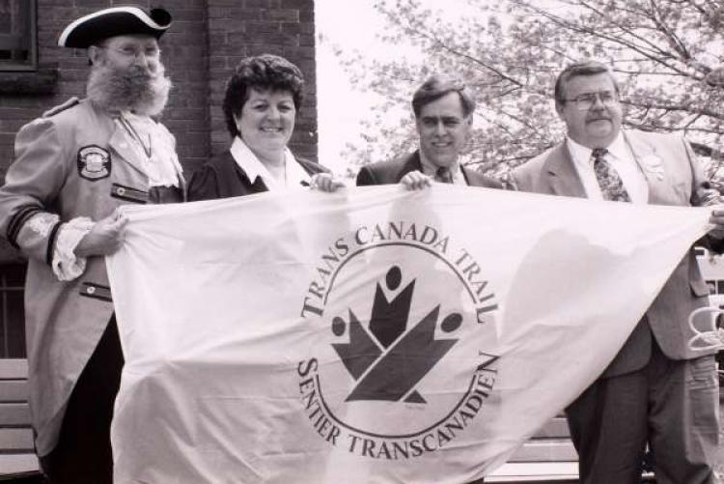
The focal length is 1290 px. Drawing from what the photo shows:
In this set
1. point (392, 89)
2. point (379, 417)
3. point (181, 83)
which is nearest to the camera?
point (379, 417)

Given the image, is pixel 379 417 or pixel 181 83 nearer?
pixel 379 417

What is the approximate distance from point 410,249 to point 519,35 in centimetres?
951

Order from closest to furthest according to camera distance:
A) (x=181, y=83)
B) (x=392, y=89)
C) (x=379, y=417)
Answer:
(x=379, y=417)
(x=181, y=83)
(x=392, y=89)

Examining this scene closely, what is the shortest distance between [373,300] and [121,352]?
99cm

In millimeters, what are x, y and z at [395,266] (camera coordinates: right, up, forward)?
(130, -94, 5027)

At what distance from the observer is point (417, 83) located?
49.5 feet

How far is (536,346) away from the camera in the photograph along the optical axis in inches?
200

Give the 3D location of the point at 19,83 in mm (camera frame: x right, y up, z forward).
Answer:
(-2102, 973, 7906)

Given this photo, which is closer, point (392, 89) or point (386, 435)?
point (386, 435)

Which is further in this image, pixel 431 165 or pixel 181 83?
pixel 181 83

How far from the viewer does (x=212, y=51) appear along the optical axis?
7.99m

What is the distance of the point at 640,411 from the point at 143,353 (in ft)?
6.24

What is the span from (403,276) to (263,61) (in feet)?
3.31

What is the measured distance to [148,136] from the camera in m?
5.12

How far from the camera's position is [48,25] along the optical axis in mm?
7961

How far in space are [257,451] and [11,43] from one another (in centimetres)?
425

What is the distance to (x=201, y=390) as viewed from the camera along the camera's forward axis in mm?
4805

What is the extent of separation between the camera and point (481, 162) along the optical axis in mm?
15008

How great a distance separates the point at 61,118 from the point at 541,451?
2.79 metres

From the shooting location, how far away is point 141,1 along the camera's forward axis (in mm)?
7961

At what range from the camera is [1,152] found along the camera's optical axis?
797cm

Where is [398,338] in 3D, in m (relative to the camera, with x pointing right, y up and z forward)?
(0.14, -0.37, 4.98)
